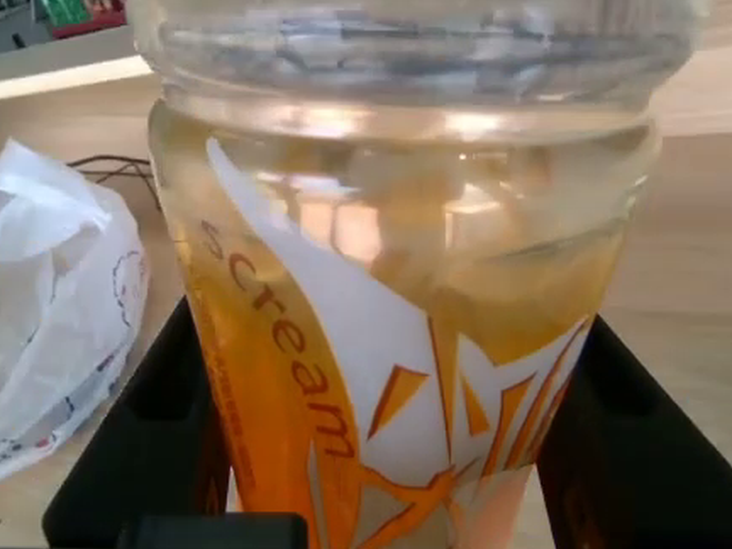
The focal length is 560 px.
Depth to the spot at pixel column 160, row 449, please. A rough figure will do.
Maybe 7 centimeters.
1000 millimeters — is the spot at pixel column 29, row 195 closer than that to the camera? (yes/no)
yes
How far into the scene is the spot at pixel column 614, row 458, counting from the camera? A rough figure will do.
About 7 centimeters from the camera.
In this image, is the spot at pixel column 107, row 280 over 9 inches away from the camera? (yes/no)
yes
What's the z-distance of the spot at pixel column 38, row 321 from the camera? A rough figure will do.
Maybe 49 centimeters.
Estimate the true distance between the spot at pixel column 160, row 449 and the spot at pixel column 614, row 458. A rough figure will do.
approx 6 centimeters
